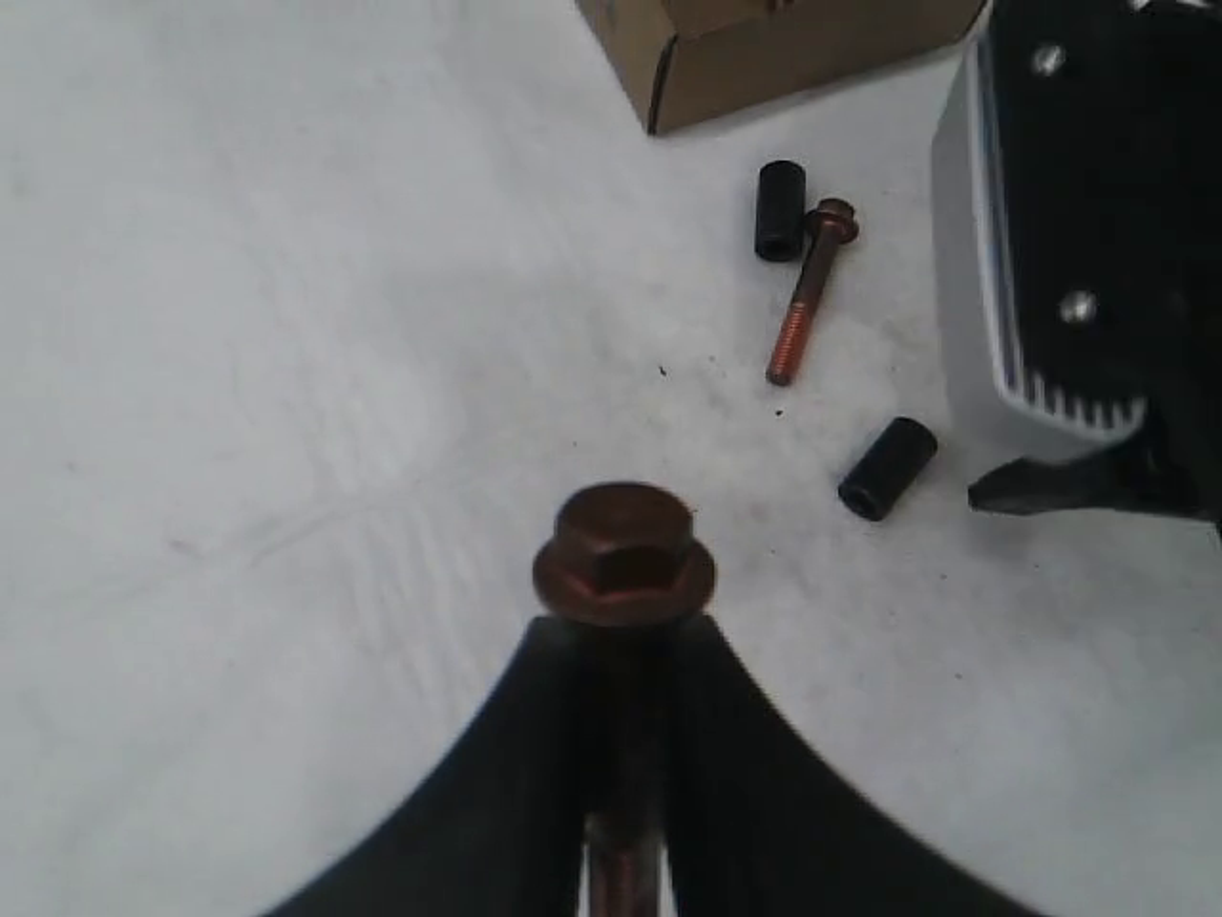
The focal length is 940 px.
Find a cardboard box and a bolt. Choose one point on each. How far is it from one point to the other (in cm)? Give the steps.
Cardboard box: at (694, 62), depth ~ 33.8 cm
Bolt: at (833, 220), depth ~ 34.6 cm
Difference in the image plane ~ 7.5 cm
Depth difference = 34.6 - 33.8 = 0.8 cm
Straight-line distance = sqrt(difference in the image plane**2 + depth difference**2) = sqrt(7.5**2 + 0.8**2) = 7.5 cm
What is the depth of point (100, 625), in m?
0.285
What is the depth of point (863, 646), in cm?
30.6
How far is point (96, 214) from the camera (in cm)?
33.5
